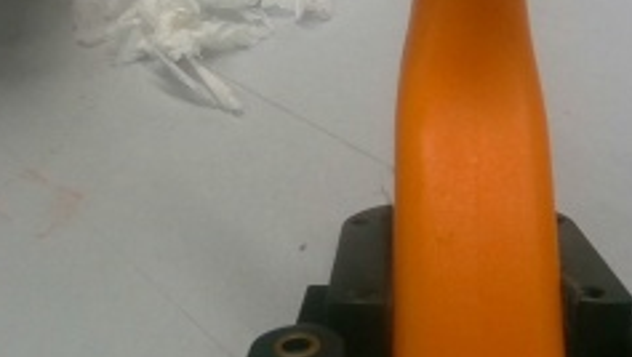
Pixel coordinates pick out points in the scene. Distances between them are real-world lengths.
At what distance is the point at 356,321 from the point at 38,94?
294mm

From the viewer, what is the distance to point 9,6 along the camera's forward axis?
396mm

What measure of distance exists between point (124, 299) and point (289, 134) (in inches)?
3.67

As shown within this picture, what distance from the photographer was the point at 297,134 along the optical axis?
255 millimetres

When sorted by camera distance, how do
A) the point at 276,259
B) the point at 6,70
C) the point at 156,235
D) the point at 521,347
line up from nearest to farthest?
the point at 521,347 < the point at 276,259 < the point at 156,235 < the point at 6,70

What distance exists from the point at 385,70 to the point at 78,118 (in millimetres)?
151

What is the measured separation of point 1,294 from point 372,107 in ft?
0.54

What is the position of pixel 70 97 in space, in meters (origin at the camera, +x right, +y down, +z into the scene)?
(-0.121, -0.040, 0.316)

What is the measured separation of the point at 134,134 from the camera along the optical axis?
0.929 feet

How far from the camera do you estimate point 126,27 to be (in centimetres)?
33.9

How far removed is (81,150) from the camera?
0.28 m

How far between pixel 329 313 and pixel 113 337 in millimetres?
158

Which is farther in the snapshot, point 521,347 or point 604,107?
point 604,107

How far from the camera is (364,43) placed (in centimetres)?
28.4

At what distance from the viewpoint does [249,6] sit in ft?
1.05

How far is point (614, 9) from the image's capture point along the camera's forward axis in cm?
25.5

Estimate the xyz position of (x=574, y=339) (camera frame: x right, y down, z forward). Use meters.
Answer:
(0.034, 0.021, 0.072)

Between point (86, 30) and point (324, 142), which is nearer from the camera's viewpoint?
point (324, 142)

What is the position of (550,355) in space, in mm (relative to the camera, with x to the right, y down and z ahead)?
(29, 22, 68)

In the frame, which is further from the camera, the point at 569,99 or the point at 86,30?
the point at 86,30

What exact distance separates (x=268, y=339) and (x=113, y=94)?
0.26 metres

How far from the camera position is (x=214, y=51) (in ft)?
1.02

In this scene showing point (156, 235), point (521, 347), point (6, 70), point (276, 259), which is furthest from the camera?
point (6, 70)
